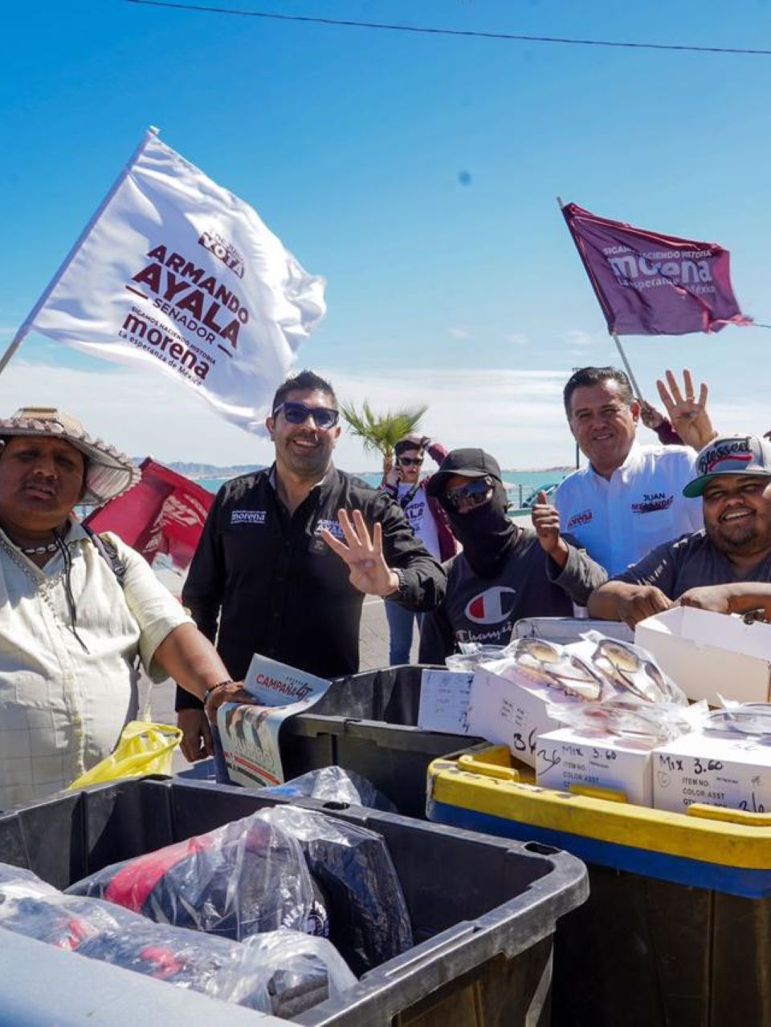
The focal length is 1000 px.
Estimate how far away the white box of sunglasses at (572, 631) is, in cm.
265.0
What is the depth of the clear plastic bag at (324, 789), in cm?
205.7
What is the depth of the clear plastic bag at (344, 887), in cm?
160.2
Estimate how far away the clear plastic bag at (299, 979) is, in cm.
122.1
